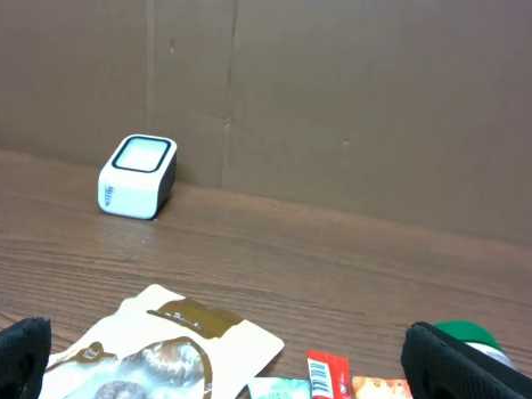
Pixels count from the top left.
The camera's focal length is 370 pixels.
> What's the camera depth reading for the red stick packet located at [328, 369]?
27.5 centimeters
> To have my jaws aim straight at the cream snack pouch located at [169, 355], which way in my camera view: up or down?
down
> In the hand cam, gripper up or down to aim squarely at the red stick packet located at [328, 369]?
down
